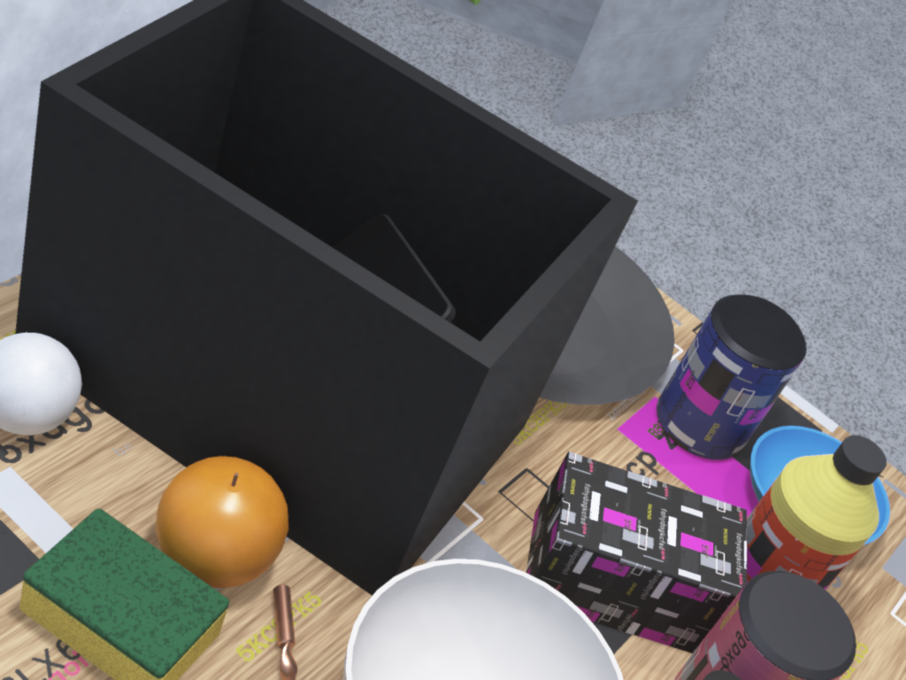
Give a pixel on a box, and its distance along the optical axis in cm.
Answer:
(639, 552), 85.3 cm

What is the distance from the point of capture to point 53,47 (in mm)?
1193

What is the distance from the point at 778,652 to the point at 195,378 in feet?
1.24

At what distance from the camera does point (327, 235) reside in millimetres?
976

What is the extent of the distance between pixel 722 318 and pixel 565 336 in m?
0.13

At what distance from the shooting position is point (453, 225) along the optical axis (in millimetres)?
914

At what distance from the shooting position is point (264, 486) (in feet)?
2.64

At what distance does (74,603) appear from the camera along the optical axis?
751 millimetres

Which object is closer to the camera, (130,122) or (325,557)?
(130,122)

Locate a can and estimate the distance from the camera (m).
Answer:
(731, 376), 0.968 m

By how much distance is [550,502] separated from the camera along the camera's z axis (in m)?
0.90

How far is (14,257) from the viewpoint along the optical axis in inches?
52.87

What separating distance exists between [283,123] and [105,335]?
0.652 ft

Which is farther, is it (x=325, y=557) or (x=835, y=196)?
(x=835, y=196)

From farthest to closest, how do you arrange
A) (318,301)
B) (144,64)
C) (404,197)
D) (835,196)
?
(835,196)
(404,197)
(144,64)
(318,301)

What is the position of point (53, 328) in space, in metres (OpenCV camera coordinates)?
(-0.256, -0.007, 0.875)

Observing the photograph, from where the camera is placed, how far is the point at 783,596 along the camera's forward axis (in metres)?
0.81

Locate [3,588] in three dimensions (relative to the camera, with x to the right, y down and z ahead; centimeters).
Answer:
(-25.9, 14.3, 78.5)

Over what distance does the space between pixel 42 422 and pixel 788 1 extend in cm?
311.5
